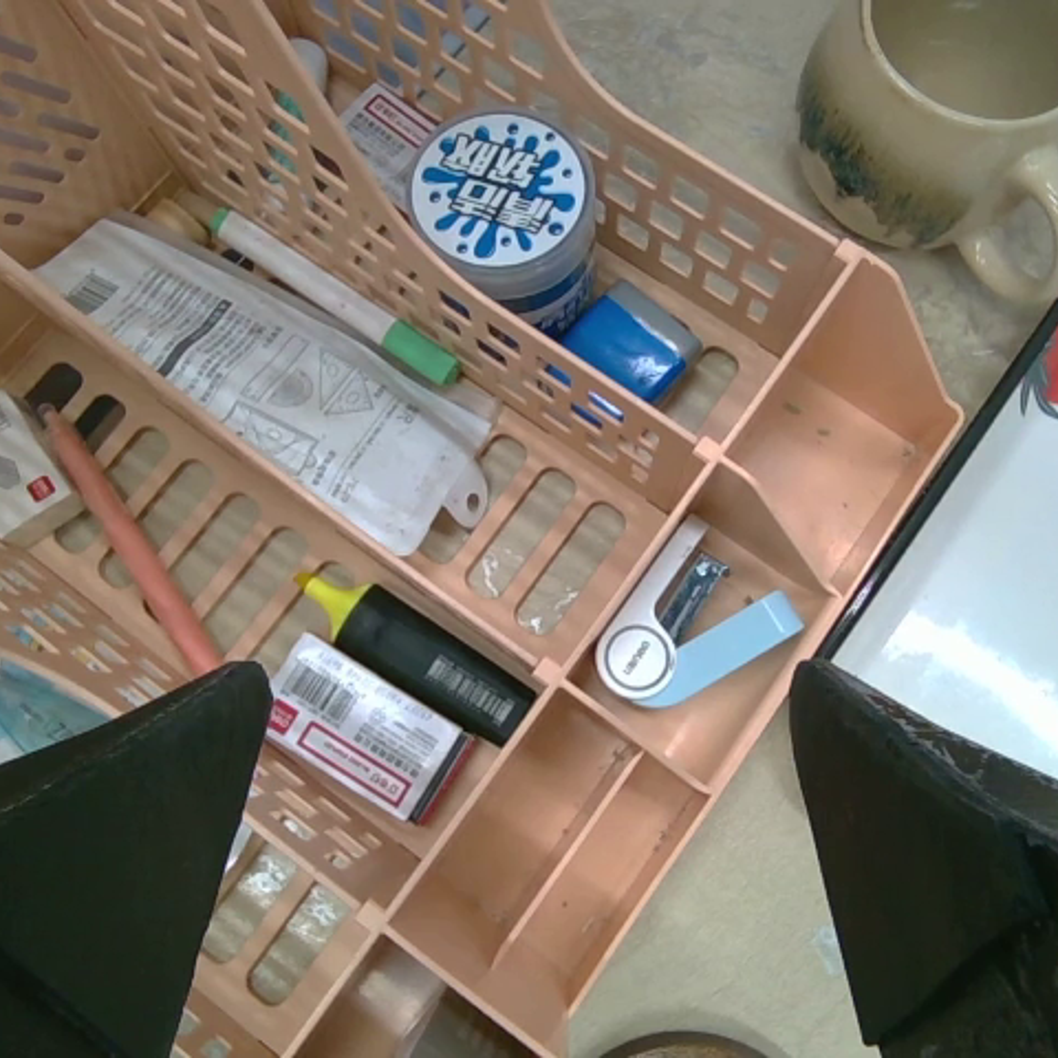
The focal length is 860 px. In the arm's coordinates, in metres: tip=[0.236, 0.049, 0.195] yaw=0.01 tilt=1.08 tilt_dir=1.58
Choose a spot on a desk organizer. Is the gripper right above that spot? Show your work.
Desk organizer: at (16, 120)
Going straight down, the gripper lands at: (540, 709)
Offset right in the picture ≈ -0.177 m
Offset up in the picture ≈ 0.194 m
Picture right, in the arm's axes = (cos(yaw), sin(yaw)) = (cos(0.01), sin(0.01)) = (1.000, 0.010)
Picture up, in the arm's axes = (-sin(yaw), cos(yaw)) = (-0.010, 1.000)
Move = offset right × picture right + offset up × picture up = -0.177 × (1.000, 0.010) + 0.194 × (-0.010, 1.000) = (-0.179, 0.192) m
Target = tip + move = (0.236, 0.049) + (-0.179, 0.192) = (0.057, 0.241) m
Distance to move = √((-0.179)² + 0.192²) = 0.262 m
Lined up (within 0.02 m)? 0.262 ≥ 0.02, so no
